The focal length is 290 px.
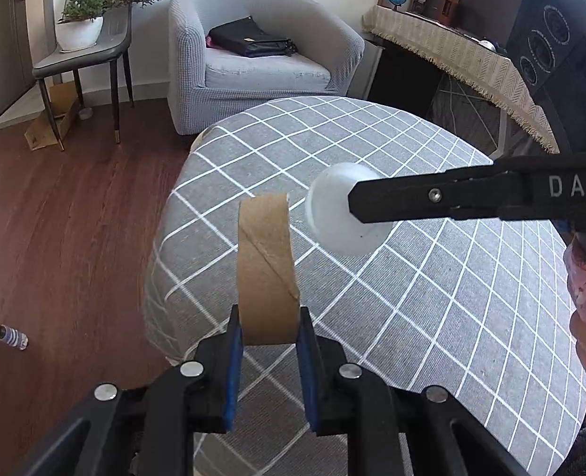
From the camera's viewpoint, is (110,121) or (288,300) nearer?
(288,300)

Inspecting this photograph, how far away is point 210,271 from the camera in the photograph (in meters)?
0.16

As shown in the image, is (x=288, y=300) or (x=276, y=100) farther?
(x=276, y=100)

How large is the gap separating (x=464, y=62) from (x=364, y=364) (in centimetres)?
119.6

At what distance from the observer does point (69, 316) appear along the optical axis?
0.57 meters

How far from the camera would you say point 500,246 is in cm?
23.4

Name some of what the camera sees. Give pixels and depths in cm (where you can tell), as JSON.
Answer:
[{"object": "cup", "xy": [333, 212], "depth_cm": 12.5}, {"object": "potted plant", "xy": [83, 23]}, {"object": "black bag", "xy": [253, 39], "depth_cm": 97.1}, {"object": "brown cardboard tube", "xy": [266, 268], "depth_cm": 10.8}, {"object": "grey checked cloth", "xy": [437, 287], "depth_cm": 18.4}, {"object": "grey armchair", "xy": [258, 65], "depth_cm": 89.1}]

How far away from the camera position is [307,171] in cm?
23.7

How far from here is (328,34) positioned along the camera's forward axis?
94.3 cm

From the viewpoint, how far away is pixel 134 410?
6.0cm

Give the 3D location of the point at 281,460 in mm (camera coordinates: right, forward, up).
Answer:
(-3, 101, -98)

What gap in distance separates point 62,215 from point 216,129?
0.87 m

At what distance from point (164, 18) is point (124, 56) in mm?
278

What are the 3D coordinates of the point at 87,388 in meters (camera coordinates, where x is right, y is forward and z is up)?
(-0.464, 0.474, -0.350)

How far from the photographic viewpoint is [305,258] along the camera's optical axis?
17.8 cm

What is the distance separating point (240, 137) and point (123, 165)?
96.1 cm

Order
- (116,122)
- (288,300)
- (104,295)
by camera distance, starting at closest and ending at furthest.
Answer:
(288,300)
(104,295)
(116,122)

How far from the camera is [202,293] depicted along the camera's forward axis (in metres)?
0.15
